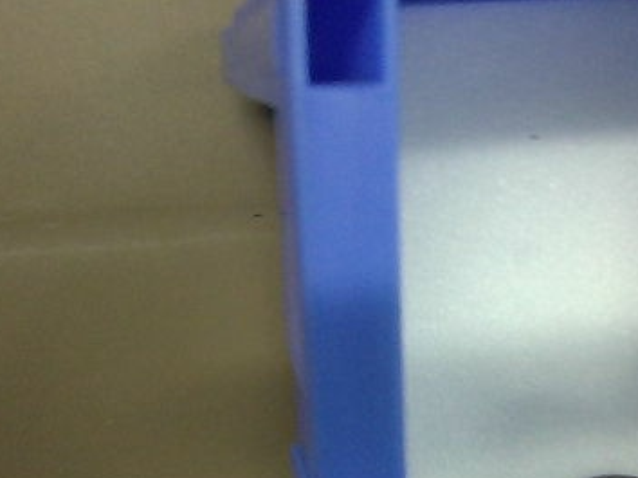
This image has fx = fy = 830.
the surface at x=593, y=455 camera distance ... 0.248m
3D dist the surface at x=127, y=175 to the surface at x=89, y=428 ... 0.081m
the surface at x=42, y=134 depth from viewpoint ... 0.237m
the surface at x=56, y=134 depth estimate ... 0.237m
